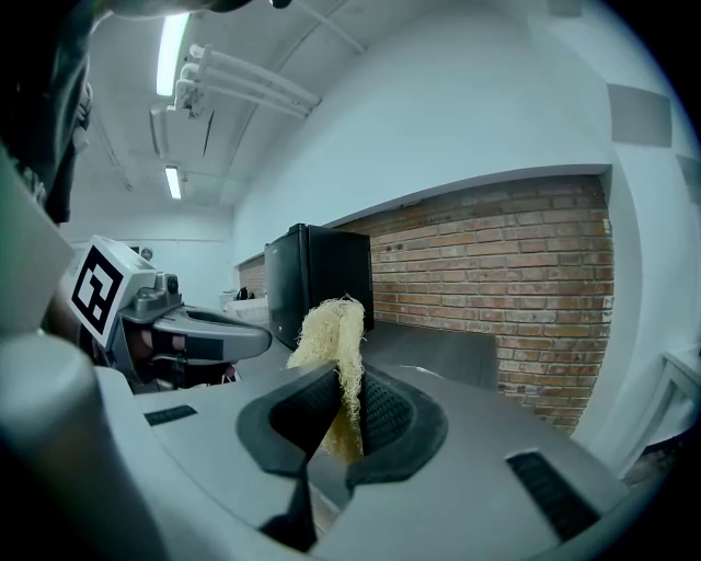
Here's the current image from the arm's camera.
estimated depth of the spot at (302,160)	1.35 m.
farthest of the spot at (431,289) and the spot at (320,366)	The spot at (431,289).
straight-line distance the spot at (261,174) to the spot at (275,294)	2.53 m.
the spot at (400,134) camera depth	0.71 m.
